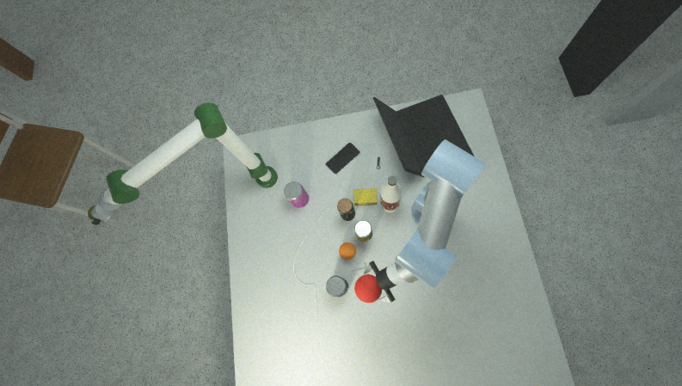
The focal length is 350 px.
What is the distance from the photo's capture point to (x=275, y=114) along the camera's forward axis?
2.318 m

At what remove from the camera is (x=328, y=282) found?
4.120 feet

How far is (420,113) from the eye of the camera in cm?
151.9

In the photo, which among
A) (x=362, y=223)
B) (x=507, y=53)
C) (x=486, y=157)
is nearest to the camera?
(x=362, y=223)

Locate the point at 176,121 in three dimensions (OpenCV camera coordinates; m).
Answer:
(-1.132, -0.491, 2.389)

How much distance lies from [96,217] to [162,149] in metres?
0.331

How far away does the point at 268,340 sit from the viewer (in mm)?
1325

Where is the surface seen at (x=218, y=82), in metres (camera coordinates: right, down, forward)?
(-0.865, -0.774, 2.445)

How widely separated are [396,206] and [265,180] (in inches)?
22.16

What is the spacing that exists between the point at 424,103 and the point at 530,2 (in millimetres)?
1509

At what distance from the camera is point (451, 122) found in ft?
4.887

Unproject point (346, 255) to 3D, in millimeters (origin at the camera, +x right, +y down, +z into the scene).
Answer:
(21, 242, 1330)

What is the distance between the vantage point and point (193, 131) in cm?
99.9

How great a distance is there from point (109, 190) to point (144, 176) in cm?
11.1

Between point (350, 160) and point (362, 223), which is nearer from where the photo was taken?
point (362, 223)

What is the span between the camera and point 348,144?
4.976ft

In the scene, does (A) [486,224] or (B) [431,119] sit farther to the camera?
(B) [431,119]

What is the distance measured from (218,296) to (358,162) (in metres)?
1.192

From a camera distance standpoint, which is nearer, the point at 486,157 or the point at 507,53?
the point at 486,157

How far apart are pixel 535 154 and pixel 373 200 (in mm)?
1223

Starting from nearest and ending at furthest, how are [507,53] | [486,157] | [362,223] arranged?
[362,223] → [486,157] → [507,53]

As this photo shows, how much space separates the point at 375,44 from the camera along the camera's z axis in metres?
2.392

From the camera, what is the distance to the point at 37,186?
71.65 inches
